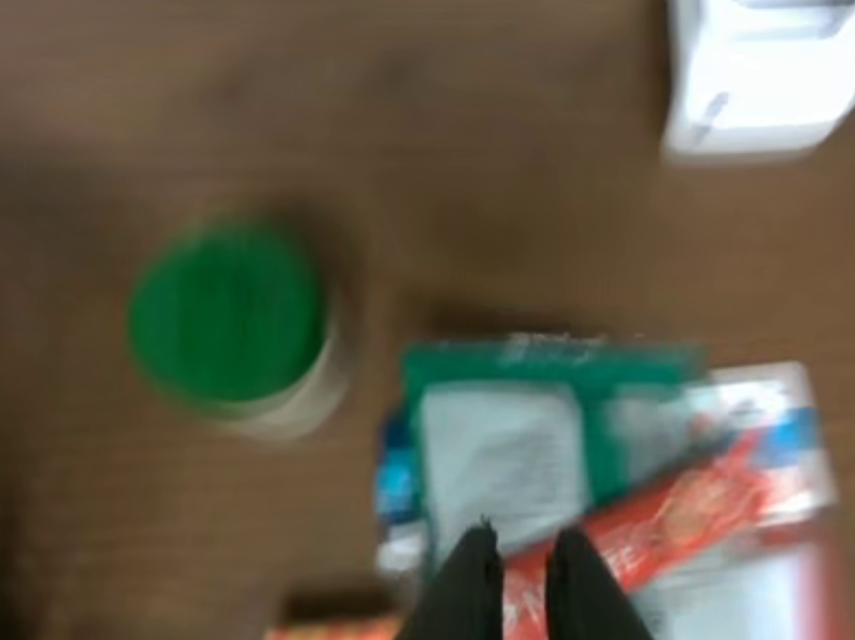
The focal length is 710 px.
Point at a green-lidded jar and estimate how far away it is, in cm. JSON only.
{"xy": [235, 326], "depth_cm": 24.1}
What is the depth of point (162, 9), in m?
0.39
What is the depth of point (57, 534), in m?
0.31
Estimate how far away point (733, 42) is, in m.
0.29
